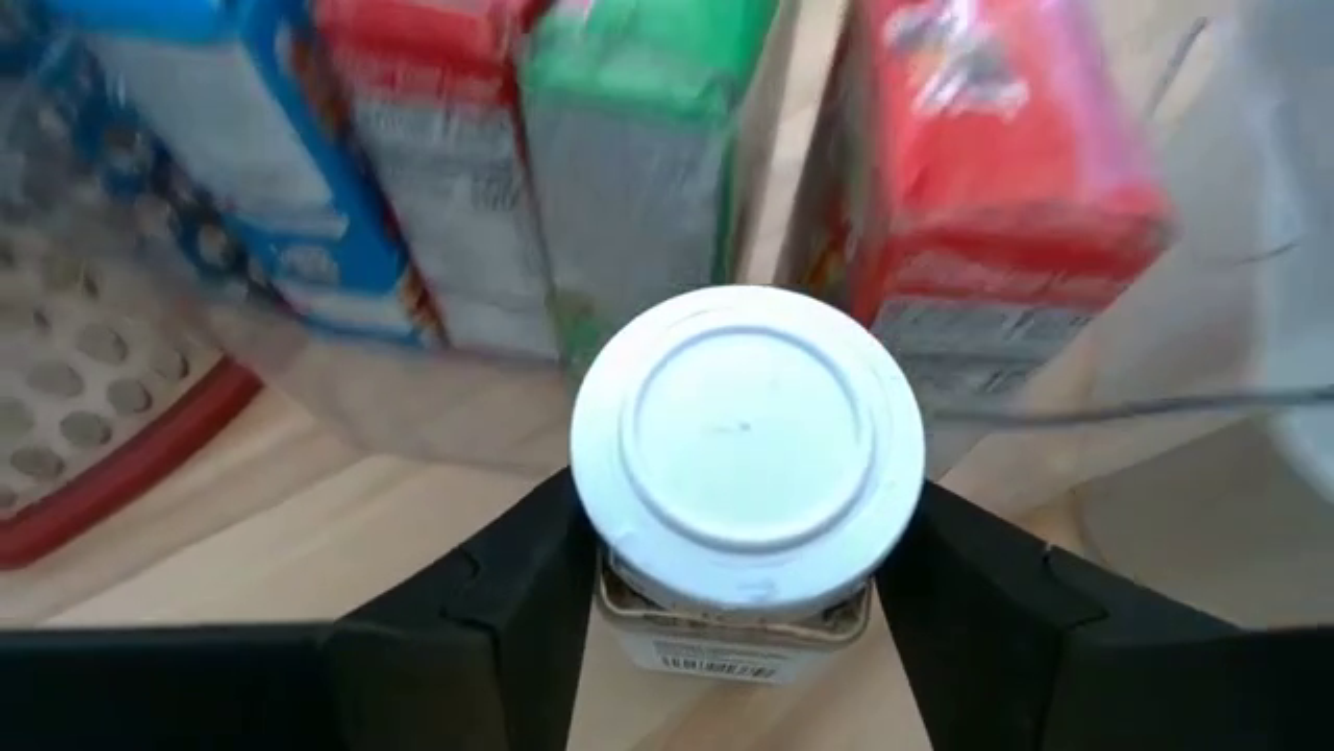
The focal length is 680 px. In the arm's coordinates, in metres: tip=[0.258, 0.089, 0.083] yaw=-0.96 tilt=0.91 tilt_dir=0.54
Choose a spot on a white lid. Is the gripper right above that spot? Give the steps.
White lid: at (747, 451)
Going straight down, the gripper lands at: (734, 499)
Error right in the image: about -0.003 m
Error up in the image: about -0.005 m (as if seen from straight overhead; perspective puts the point's pixel above the landing spot)
Image right, in the arm's axes = (cos(yaw), sin(yaw)) = (cos(-0.96), sin(-0.96)) = (0.574, -0.819)
Image up, in the arm's axes = (-sin(yaw), cos(yaw)) = (0.819, 0.574)
Move = error right * image right + error up * image up = -0.003 * (0.574, -0.819) + (-0.005) * (0.819, 0.574) = (-0.006, 0.000) m
Goal = tip + move = (0.258, 0.089) + (-0.006, 0.000) = (0.252, 0.089) m
Length of the move = sqrt((-0.006)^2 + 0.000^2) = 0.006 m
Lined up (within 0.02 m)? 0.006 < 0.02, so yes
